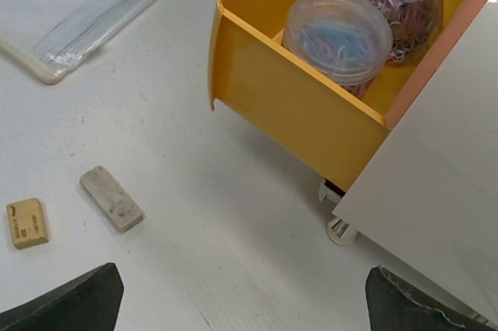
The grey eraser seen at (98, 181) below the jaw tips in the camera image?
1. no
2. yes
1
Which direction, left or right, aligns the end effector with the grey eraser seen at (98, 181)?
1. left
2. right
1
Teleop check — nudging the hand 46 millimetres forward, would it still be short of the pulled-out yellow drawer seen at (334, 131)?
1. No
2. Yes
2
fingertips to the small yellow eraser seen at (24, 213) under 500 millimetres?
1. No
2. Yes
2
